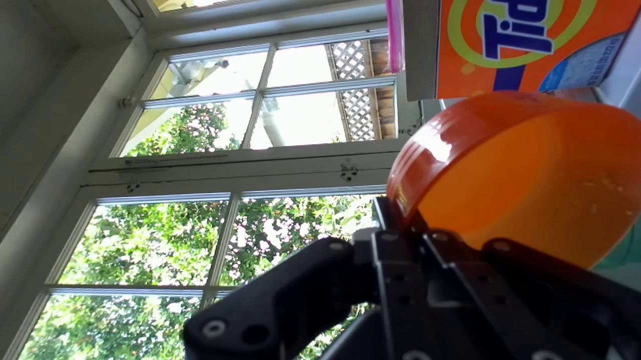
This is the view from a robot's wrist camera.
<question>Work out which of the surface at (468, 142) and the surface at (18, 267) is closer to the camera. Reply in plain English.</question>
<answer>The surface at (468, 142) is in front.</answer>
<question>distance camera the surface at (165, 27)
No need to be exact. Reply in plain English.</question>
<answer>Depth: 60in.</answer>
<question>Find the distance between the surface at (339, 77) and the camera. No need to be exact. Reply in plain English.</question>
<answer>Close to 50in.</answer>
<question>Need depth of the surface at (395, 24) from the camera. No need to be exact. Reply in plain English.</question>
<answer>Its depth is about 15in.</answer>
<question>Which is closer to where the photo was taken from, the surface at (532, 224) or the surface at (46, 67)? Reply in plain English.</question>
<answer>Pretty sure it's the surface at (532, 224).</answer>
<question>I want to know how far the surface at (532, 224) is from the surface at (165, 27). No need to be exact. Reply in plain English.</question>
<answer>It comes to 66in.</answer>
<question>What is the true 3D distance from the surface at (339, 77) to the surface at (18, 267)? No need to be exact. Reply in plain English.</question>
<answer>The distance is about 45in.</answer>
